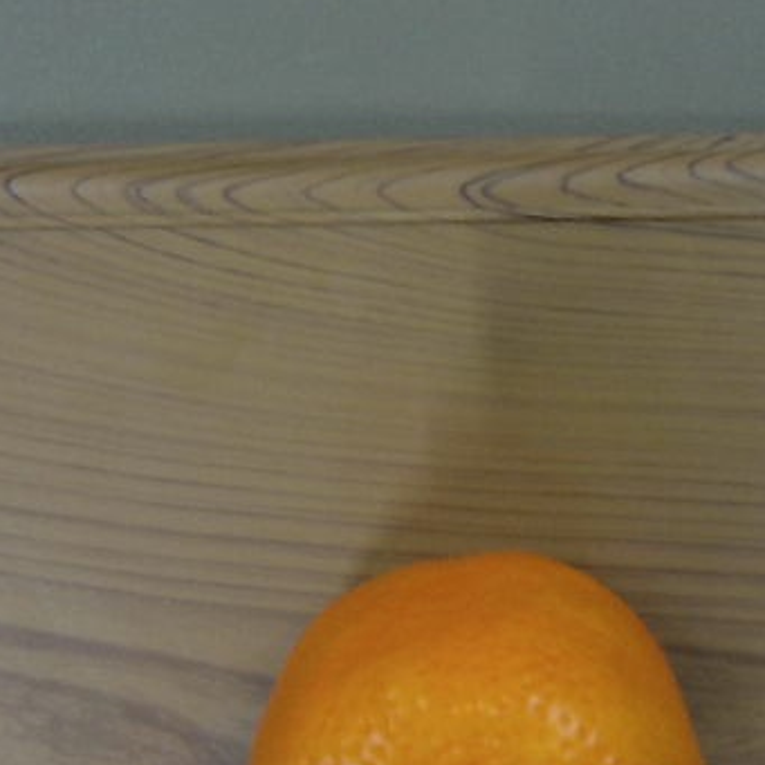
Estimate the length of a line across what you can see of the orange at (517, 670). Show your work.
Real size ≈ 5.9 cm
Edge pixels: (283, 670), (671, 670)
Size in pixels = 671 − 283 = 388 px
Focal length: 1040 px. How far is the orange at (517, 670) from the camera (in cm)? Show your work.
Distance from the camera = focal length × real size ÷ size in pixels = 1040 × 5.9 ÷ 388 = 15.8 cm
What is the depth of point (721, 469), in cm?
18.5
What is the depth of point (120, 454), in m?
0.187
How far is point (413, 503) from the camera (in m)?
0.186
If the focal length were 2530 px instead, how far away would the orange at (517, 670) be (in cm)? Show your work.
Distance from the camera = focal length × real size ÷ size in pixels = 2530 × 5.9 ÷ 388 = 38.5 cm
